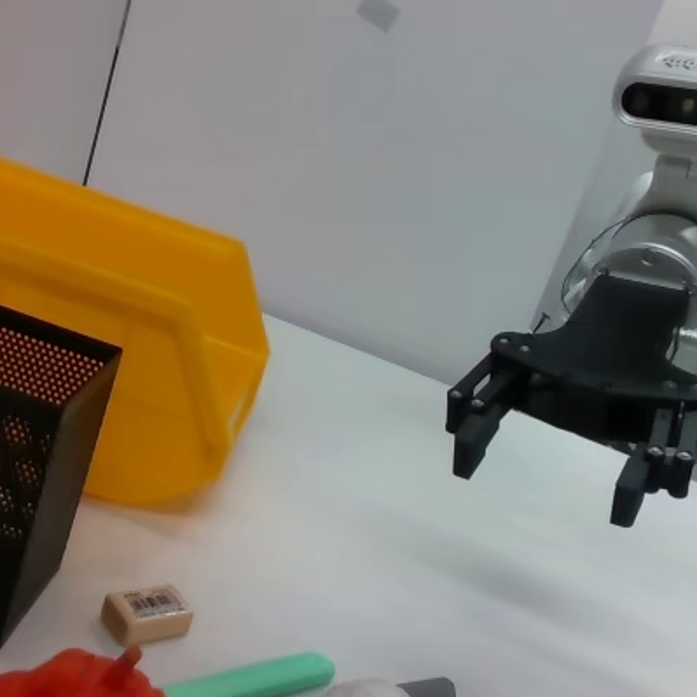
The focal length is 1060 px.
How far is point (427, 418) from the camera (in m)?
0.789
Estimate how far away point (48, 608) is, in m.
0.445
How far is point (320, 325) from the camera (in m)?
0.908
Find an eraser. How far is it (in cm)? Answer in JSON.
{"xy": [145, 614], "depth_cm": 44.1}
